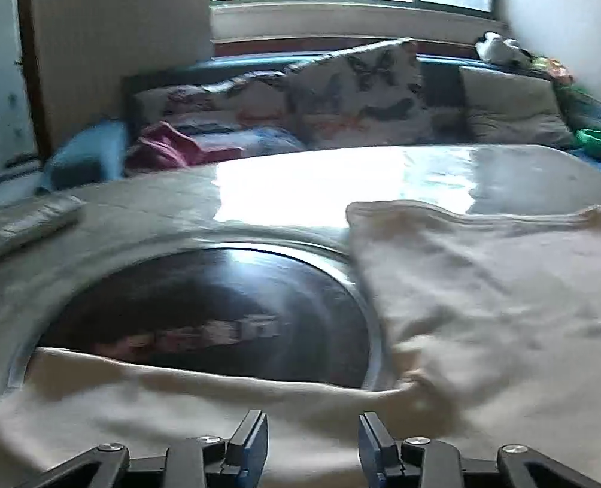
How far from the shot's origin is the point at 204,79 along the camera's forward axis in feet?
5.781

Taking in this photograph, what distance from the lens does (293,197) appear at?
44.4cm

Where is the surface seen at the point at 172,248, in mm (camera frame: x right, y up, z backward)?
(-107, -2, -361)

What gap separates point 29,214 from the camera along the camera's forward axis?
45.5 cm

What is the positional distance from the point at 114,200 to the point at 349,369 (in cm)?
35.2

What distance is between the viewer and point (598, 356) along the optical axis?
216 millimetres

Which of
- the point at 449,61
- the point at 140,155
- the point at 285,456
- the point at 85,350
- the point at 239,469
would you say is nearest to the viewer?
the point at 239,469

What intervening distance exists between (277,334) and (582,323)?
0.200 m

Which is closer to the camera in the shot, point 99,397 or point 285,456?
point 285,456

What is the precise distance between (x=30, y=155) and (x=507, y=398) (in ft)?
13.957

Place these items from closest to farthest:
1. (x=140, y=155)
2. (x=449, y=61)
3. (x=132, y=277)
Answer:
(x=132, y=277)
(x=140, y=155)
(x=449, y=61)

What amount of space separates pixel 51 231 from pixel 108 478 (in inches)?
15.80

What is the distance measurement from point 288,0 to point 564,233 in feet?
8.462

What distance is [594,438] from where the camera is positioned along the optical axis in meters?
0.164

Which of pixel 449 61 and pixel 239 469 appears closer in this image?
pixel 239 469

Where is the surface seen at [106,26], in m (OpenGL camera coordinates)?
(-0.826, 0.967, -1.616)

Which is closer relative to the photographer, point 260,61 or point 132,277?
point 132,277

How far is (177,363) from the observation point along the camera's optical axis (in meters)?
0.241

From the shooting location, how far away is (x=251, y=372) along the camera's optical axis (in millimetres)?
233

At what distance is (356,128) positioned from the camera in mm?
1823

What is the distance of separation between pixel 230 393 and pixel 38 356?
0.404 ft

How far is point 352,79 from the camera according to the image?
180.5 cm

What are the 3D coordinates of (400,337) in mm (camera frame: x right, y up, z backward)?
(56, -51, -238)
